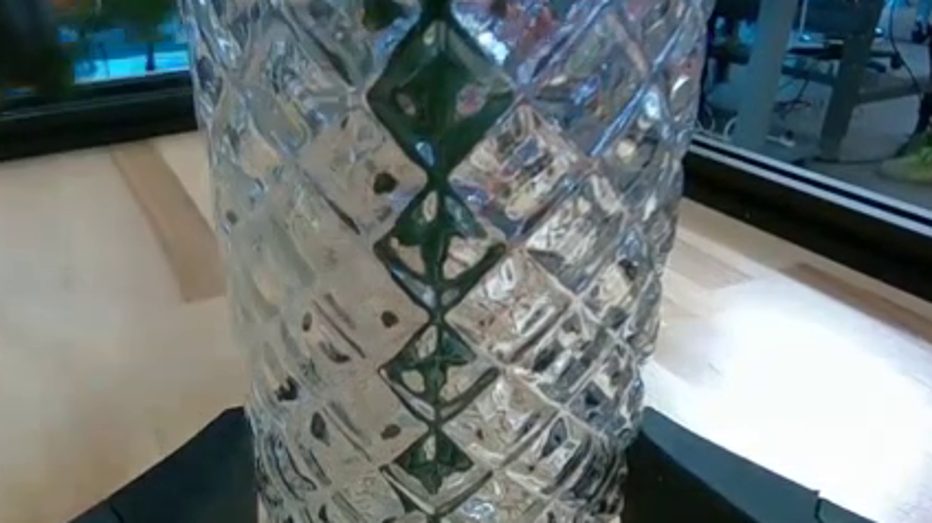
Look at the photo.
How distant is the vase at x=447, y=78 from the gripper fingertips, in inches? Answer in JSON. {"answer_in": 2.5}
